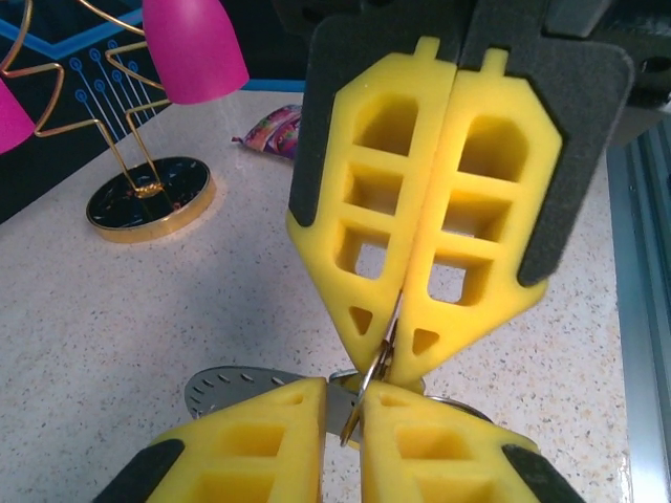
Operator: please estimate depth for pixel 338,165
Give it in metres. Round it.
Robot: 0.08 m from the camera.
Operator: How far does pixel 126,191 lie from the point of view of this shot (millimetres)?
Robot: 510 mm, roughly.
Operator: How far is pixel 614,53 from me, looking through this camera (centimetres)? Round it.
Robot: Depth: 6 cm.
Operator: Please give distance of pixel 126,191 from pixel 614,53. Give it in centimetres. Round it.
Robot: Looks like 54 cm.
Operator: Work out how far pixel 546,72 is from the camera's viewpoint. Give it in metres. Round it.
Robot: Depth: 0.07 m.
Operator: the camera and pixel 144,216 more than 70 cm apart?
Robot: no
